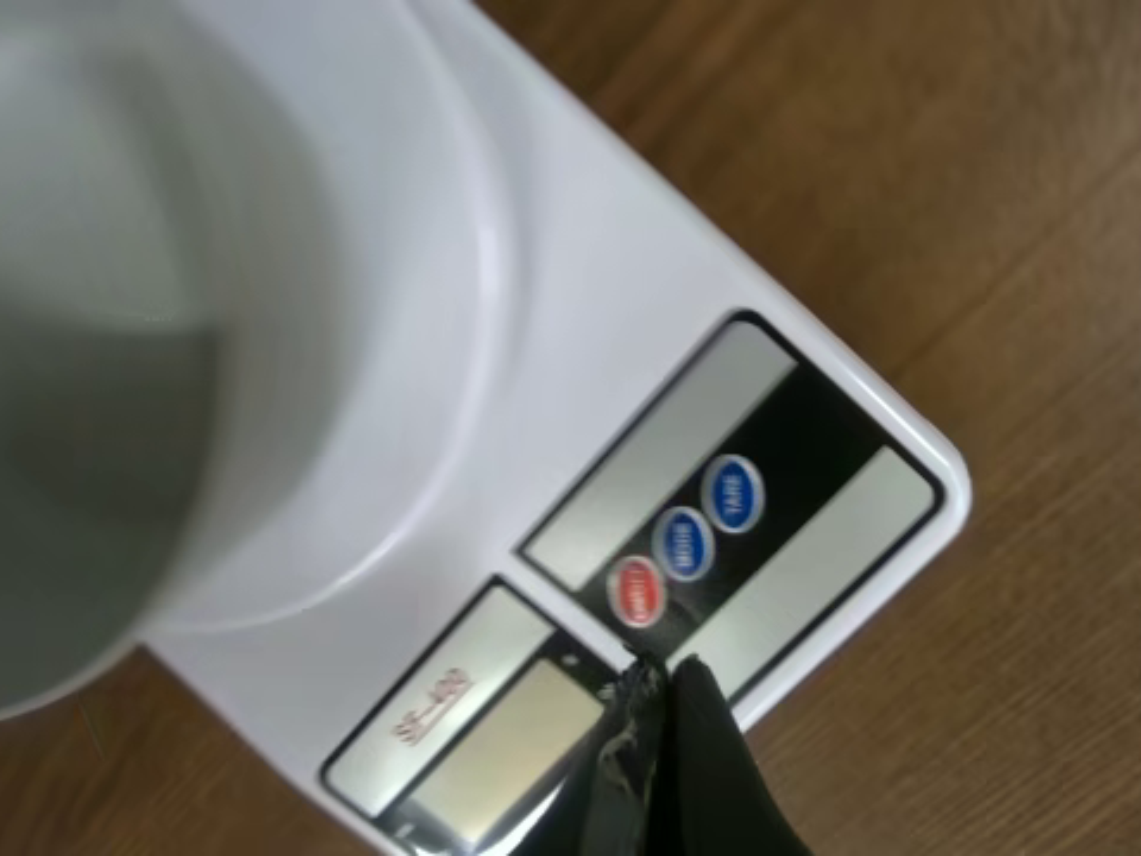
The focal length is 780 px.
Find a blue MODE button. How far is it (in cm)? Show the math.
Location: (733, 479)
Opposite edges: (734, 455), (734, 533)
Apparent span = 533 − 455 = 78 px
True span ≈ 1.6 cm
Depth = focal length × true span ÷ apparent span = 780 × 1.6 ÷ 78 = 16.0 cm
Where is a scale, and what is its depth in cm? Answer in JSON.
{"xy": [621, 471], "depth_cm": 15.2}
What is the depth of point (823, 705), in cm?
17.5
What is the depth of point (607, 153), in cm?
14.2
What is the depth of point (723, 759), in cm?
6.6
